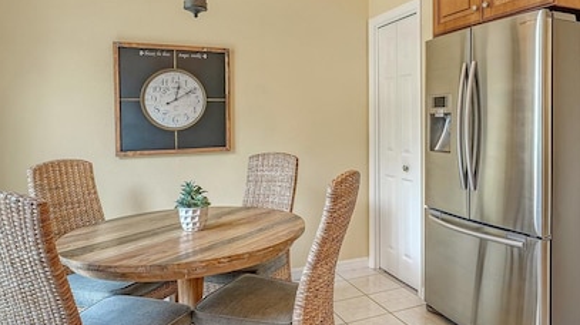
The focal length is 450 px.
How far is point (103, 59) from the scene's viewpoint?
10.6 feet

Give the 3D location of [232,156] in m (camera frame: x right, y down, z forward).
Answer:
(-0.42, -0.06, 3.58)

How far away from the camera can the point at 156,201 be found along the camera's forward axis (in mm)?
3437

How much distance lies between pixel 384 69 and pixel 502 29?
5.02 feet

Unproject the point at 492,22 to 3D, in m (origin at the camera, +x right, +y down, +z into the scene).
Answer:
(1.11, -0.77, 2.32)

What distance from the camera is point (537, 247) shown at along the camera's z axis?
2.10 meters

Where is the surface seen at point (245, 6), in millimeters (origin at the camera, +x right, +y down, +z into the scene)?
(-330, -1205, 3511)

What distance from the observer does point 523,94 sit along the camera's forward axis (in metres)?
2.11

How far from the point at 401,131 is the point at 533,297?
1679 millimetres

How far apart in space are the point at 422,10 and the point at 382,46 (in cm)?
61

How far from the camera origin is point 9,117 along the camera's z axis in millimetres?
3114

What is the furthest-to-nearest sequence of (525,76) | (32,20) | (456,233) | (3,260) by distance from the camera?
(32,20) → (456,233) → (525,76) → (3,260)

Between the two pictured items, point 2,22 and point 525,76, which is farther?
point 2,22

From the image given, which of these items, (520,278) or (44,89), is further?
(44,89)

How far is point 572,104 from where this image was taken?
208 cm

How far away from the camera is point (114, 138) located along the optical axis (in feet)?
10.9

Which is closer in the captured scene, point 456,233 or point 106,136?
point 456,233

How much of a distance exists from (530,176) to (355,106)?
1.96 metres

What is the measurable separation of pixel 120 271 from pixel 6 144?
188 centimetres

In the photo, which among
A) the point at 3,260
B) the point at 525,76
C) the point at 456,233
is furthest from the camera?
the point at 456,233

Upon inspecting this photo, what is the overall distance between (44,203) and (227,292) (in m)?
0.95

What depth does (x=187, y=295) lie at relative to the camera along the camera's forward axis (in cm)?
214

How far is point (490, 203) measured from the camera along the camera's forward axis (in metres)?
2.33
